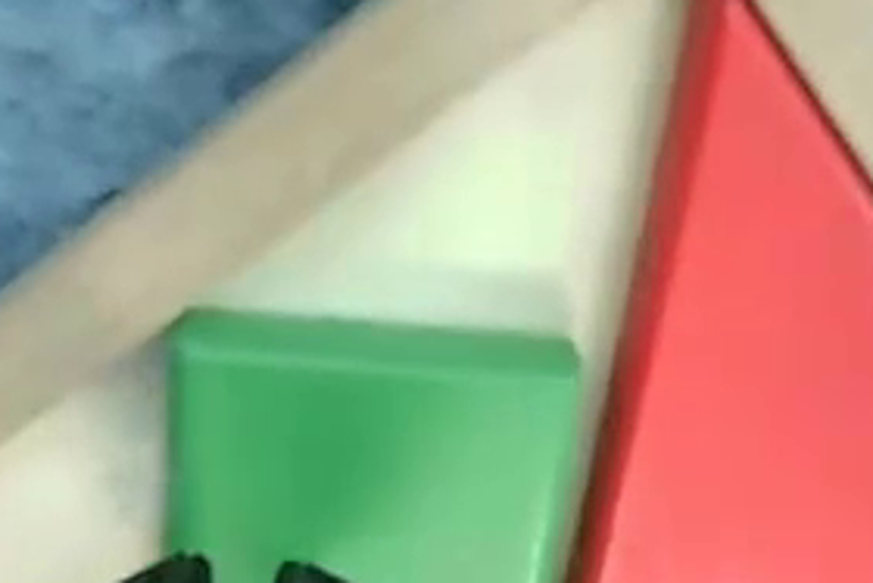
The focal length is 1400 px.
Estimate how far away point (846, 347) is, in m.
0.119
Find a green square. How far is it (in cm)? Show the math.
Location: (400, 459)
Edge pixels: (170, 492), (565, 513)
Size in pixels = √((565 − 170)² + (513 − 492)²) = 396 px
Physical size ≈ 3.6 cm
Distance = focal length × physical size ÷ size in pixels = 1400 × 3.6 ÷ 396 = 12.7 cm
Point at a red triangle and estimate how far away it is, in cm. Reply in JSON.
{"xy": [843, 547], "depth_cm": 12.6}
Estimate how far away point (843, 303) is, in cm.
11.7
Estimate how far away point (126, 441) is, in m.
0.131
